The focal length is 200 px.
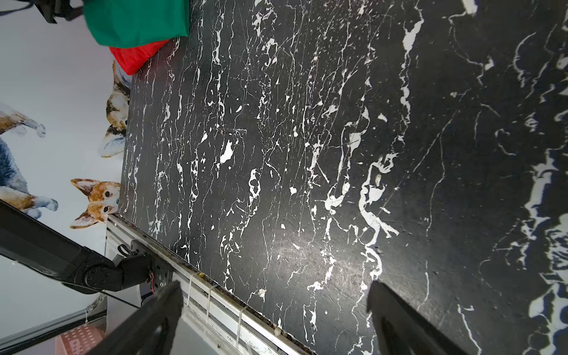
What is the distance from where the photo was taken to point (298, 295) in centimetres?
26.8

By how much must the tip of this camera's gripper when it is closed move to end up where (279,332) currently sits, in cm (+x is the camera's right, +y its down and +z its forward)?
(0.5, 15.3, 18.9)

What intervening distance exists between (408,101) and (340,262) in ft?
0.597

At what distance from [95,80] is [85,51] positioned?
7.0 centimetres

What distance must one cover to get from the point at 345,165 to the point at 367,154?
0.086 ft

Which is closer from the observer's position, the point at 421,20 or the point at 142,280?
the point at 421,20

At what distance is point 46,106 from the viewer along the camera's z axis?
1.746ft

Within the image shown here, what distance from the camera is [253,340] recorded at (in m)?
0.308

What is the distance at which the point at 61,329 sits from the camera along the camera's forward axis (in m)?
0.585

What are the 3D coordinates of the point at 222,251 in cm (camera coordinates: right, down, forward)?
(-9.6, 11.9, 35.7)

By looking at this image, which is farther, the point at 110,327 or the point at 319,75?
the point at 110,327

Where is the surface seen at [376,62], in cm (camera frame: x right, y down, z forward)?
(11.5, -12.5, 22.6)

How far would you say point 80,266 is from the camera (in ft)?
1.151

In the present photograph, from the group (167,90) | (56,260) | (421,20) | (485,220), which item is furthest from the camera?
(167,90)

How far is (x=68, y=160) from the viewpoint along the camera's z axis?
1.909 feet

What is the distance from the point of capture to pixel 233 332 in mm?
331

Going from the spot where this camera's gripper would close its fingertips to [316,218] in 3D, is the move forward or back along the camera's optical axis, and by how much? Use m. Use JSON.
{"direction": "forward", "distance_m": 0.163}

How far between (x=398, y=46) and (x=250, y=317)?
39.0 centimetres

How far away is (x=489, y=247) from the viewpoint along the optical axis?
170 millimetres

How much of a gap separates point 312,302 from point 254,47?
37.2cm

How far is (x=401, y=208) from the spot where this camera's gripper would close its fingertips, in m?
0.173

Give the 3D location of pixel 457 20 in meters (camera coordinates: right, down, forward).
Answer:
(0.172, -0.140, 0.187)

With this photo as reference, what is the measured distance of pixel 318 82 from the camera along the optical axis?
0.265m

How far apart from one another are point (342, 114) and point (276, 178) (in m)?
0.120

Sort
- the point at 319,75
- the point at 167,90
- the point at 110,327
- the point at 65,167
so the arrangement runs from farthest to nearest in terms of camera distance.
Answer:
1. the point at 110,327
2. the point at 65,167
3. the point at 167,90
4. the point at 319,75

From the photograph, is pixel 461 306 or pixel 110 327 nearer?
pixel 461 306

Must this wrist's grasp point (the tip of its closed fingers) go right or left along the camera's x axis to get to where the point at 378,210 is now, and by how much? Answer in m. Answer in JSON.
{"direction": "right", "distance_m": 0.113}
